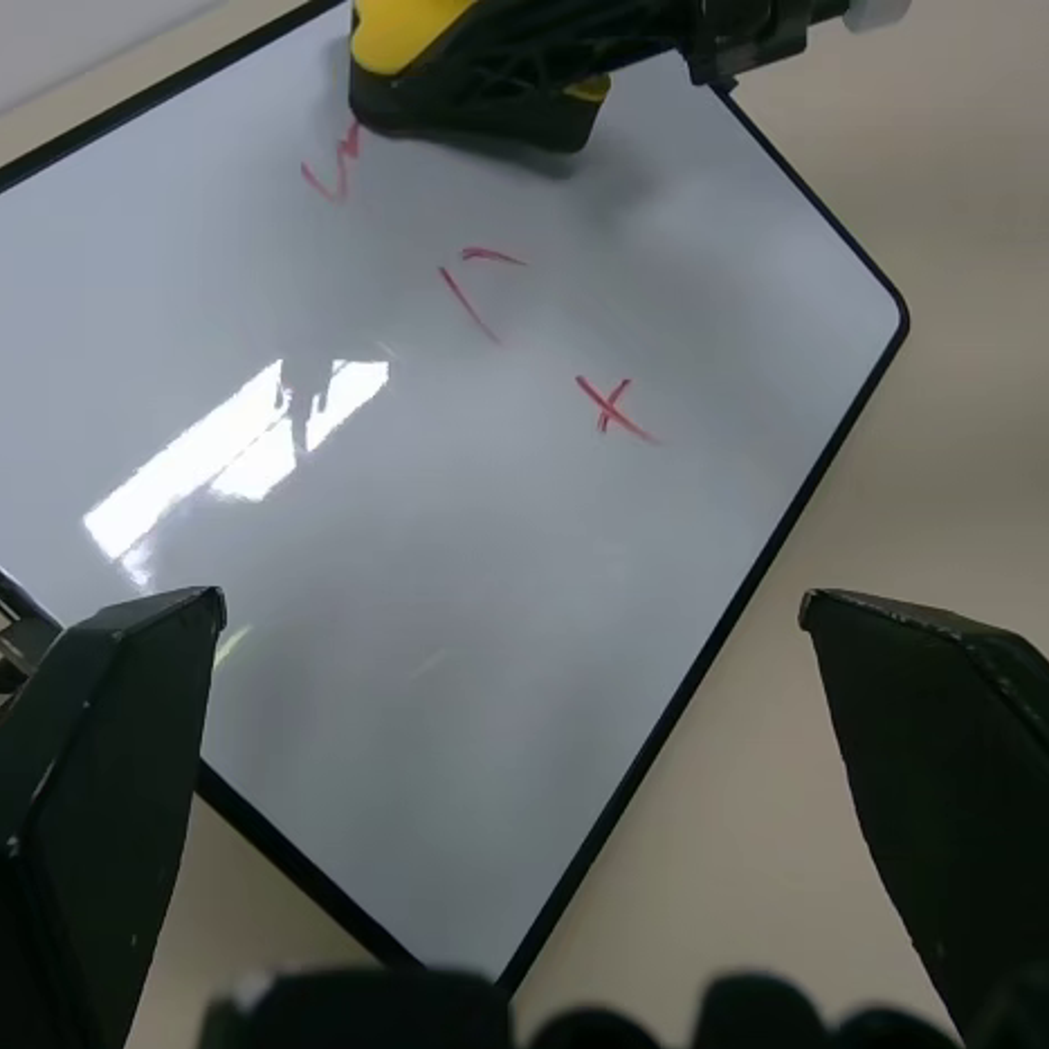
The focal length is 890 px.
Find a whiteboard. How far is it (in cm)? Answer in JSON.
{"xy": [481, 421], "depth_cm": 20.5}
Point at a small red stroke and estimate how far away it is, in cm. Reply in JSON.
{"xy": [607, 403], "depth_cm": 22.4}
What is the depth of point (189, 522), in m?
0.162
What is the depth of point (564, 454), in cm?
21.3
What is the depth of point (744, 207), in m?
0.275
